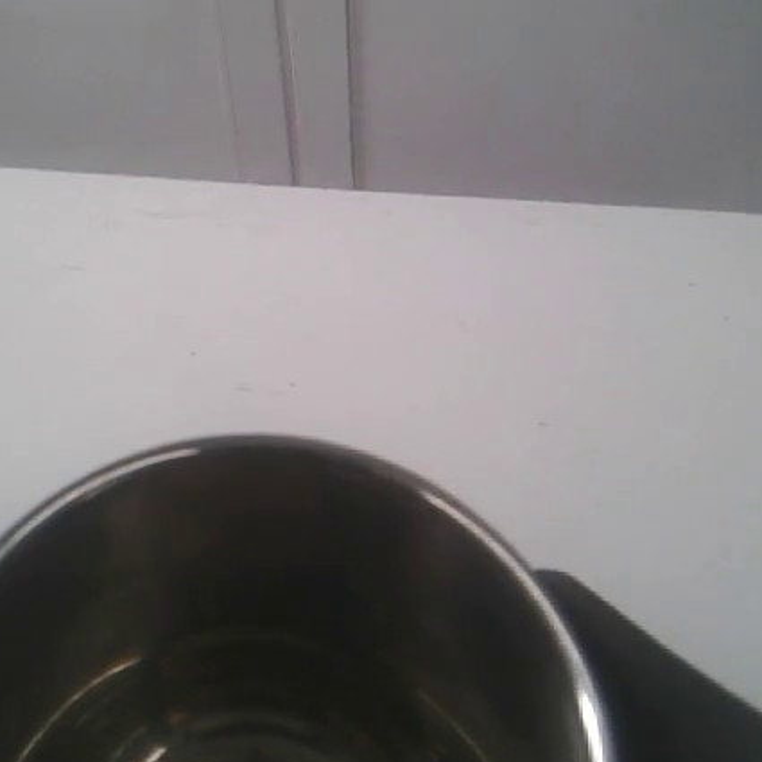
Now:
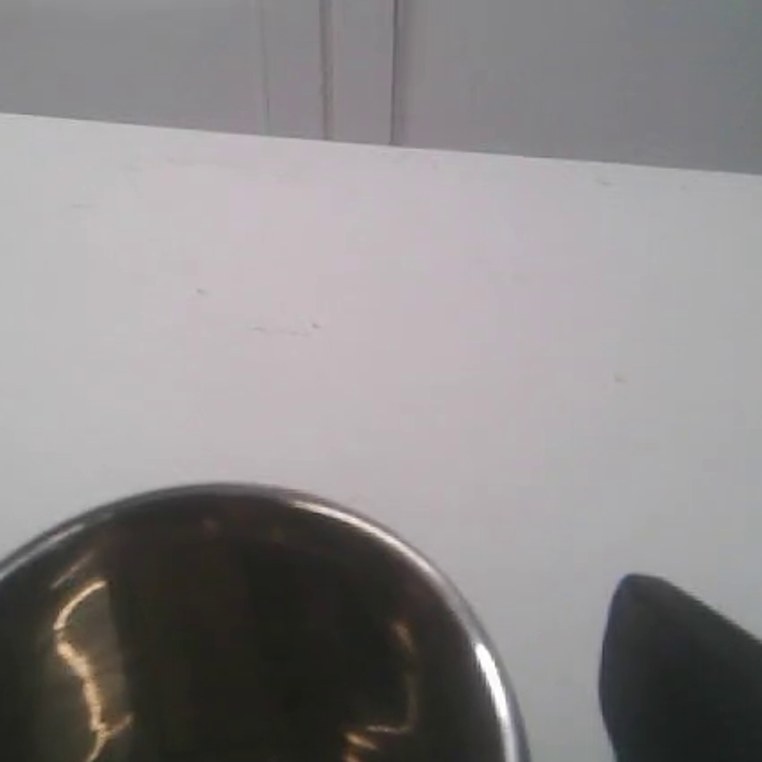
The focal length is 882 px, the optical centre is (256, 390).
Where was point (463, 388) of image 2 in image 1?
[420, 445]
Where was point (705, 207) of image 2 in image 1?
[619, 256]
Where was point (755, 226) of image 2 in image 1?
[660, 276]
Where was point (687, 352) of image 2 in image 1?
[600, 404]
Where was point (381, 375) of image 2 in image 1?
[352, 435]
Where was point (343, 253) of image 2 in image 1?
[314, 313]
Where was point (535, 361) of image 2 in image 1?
[478, 417]
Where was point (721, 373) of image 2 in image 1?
[626, 424]
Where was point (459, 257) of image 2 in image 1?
[413, 314]
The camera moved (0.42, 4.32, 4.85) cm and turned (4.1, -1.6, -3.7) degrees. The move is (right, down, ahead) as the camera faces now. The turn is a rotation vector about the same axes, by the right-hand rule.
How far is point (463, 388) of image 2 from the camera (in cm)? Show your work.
Same point in image 1: (420, 445)
Lens distortion: small
Without the rotation = (420, 445) rotated by (-4.1, 1.6, 3.7) degrees = (441, 521)
Shift in y = 521 − 388 = 133 px
Pixels from centre = 521 − 390 = 131 px
Depth = (focal length × move down − pixels from centre × move ahead) ÷ shift = (882 × 4.32 − 131 × 4.85) ÷ 133 = (3810.24 − 635.35) ÷ 133 = 3174.89 ÷ 133 = 23.9 cm
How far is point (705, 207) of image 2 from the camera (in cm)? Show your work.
Same point in image 1: (619, 256)
Lens distortion: small
Without the rotation = (619, 256) rotated by (-4.1, 1.6, 3.7) degrees = (651, 343)
Shift in y = 343 − 207 = 136 px
Pixels from centre = 343 − 390 = -47 px
Depth = (focal length × move down − pixels from centre × move ahead) ÷ shift = (882 × 4.32 − (-47) × 4.85) ÷ 136 = (3810.24 − (-227.95)) ÷ 136 = 4038.19 ÷ 136 = 29.7 cm
